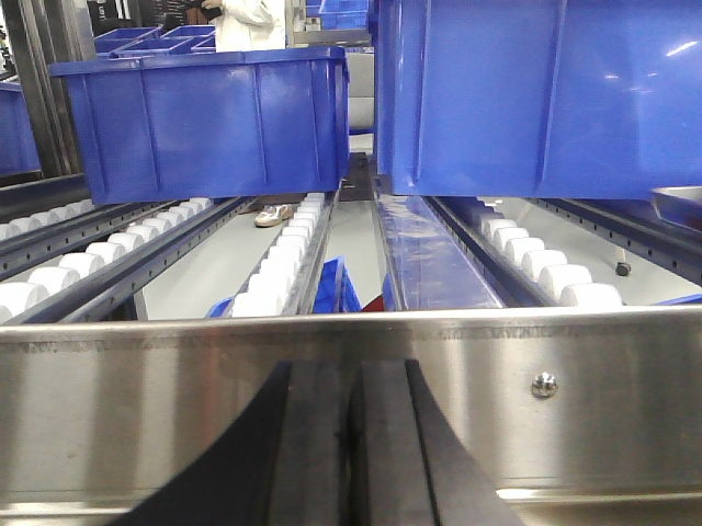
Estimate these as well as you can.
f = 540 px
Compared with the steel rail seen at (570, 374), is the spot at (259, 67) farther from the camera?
yes

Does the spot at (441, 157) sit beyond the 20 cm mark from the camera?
yes

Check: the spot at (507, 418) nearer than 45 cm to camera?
yes

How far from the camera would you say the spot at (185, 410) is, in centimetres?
20 cm

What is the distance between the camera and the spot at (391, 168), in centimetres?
50 cm

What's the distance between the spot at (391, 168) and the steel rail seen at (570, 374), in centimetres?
33 cm

